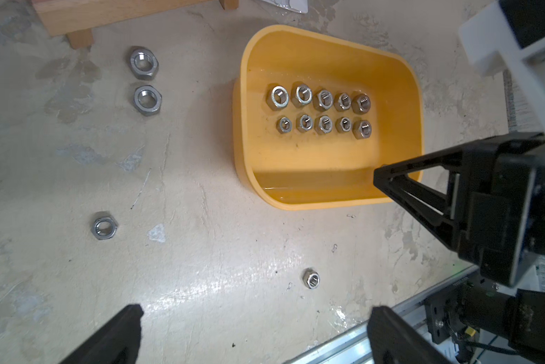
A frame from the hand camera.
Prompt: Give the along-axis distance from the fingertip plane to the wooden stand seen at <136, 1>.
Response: Roughly 160 mm.

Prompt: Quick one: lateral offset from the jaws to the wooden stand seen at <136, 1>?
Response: 95 mm to the left.

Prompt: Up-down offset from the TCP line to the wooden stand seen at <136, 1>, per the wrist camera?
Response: 122 mm up.

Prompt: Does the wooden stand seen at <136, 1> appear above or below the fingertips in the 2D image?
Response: Above.

